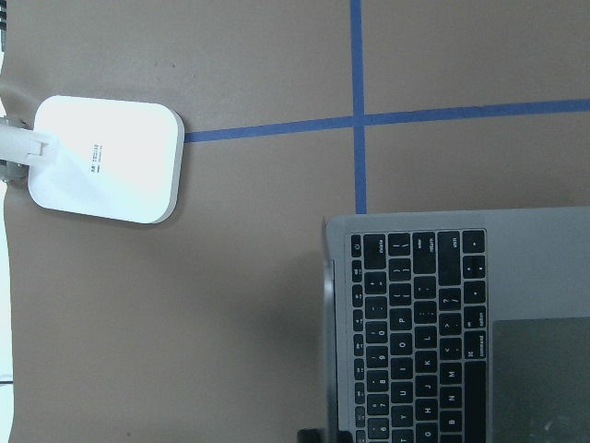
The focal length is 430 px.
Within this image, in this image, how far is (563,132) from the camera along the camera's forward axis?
0.33 meters

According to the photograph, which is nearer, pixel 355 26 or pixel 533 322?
pixel 533 322

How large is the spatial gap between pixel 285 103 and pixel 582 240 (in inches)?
10.45

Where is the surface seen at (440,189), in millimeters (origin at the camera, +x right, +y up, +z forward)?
(120, 28, 355)

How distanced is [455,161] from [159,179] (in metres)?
0.27

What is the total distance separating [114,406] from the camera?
1.451 ft

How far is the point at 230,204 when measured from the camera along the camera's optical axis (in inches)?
15.97

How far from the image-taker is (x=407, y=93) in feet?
1.19

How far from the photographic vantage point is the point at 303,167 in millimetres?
387

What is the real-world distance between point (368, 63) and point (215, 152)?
16.1 centimetres

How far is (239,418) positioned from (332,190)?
232mm

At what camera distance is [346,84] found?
0.38 m

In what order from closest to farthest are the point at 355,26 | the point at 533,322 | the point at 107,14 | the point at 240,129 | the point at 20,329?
the point at 533,322, the point at 355,26, the point at 240,129, the point at 107,14, the point at 20,329

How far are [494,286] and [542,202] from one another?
7.5 centimetres

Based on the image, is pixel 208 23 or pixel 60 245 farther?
pixel 60 245

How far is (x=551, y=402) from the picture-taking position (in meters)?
0.33

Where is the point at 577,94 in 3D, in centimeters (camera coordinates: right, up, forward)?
(21.7, 9.9, 32.7)

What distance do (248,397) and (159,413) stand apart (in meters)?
0.10

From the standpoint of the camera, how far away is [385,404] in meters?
0.36

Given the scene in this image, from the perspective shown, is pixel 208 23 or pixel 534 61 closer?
pixel 534 61

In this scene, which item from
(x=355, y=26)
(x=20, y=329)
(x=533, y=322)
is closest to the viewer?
(x=533, y=322)

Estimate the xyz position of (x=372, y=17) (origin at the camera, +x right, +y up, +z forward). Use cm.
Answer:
(6.7, 17.7, 36.8)

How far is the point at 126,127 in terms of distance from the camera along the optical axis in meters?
0.42
